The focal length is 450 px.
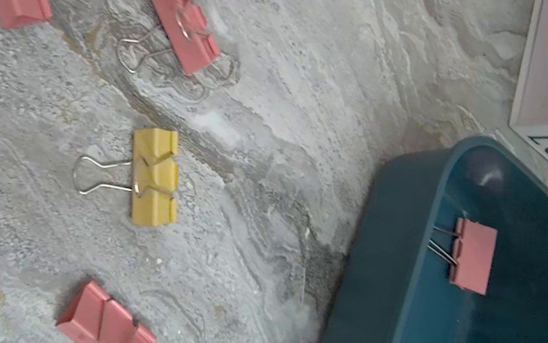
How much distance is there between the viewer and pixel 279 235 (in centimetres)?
31.1

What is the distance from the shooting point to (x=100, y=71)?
0.235m

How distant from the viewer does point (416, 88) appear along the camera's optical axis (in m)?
0.390

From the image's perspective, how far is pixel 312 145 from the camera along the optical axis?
0.327m

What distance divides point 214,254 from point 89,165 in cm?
9.4

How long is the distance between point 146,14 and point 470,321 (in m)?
0.342

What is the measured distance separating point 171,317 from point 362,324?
0.118 metres

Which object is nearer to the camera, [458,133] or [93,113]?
[93,113]

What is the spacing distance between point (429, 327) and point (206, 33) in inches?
10.84

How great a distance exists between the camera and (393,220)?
323 millimetres

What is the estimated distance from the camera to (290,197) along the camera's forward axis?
31.6cm

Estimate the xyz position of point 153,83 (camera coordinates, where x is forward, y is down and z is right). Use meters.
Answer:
(0.254, -0.048, -0.073)

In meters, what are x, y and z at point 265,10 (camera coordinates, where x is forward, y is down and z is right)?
(0.302, -0.103, -0.007)

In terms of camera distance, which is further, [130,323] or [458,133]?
[458,133]

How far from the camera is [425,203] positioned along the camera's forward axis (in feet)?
0.999

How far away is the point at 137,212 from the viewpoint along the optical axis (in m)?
0.243

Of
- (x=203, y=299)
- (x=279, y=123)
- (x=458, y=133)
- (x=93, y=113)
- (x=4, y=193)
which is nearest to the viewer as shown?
(x=4, y=193)

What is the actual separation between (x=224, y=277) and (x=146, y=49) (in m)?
0.139

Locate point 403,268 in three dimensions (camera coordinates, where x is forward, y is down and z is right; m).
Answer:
(0.298, 0.053, 0.073)

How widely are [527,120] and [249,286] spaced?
30.5cm

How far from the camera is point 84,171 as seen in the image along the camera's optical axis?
0.232 m

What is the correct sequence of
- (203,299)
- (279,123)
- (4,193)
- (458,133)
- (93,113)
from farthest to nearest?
(458,133) → (279,123) → (203,299) → (93,113) → (4,193)

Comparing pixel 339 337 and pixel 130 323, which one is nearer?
pixel 130 323
